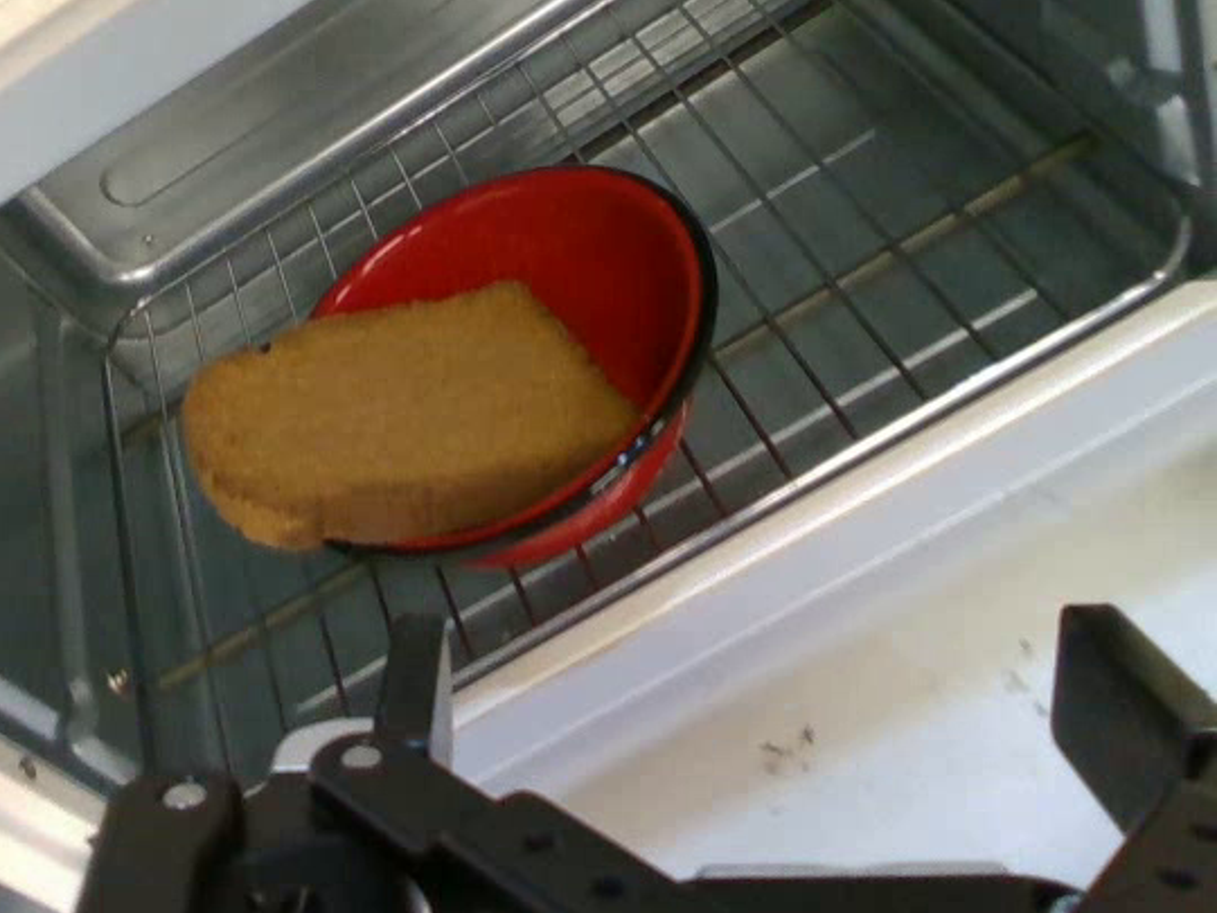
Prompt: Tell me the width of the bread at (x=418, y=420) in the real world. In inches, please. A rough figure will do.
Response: 5

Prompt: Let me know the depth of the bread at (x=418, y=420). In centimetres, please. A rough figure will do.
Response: 42

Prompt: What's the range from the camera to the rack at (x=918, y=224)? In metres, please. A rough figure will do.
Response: 0.48

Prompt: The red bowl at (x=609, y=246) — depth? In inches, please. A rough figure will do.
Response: 18

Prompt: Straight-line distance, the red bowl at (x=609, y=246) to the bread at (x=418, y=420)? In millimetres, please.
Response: 92

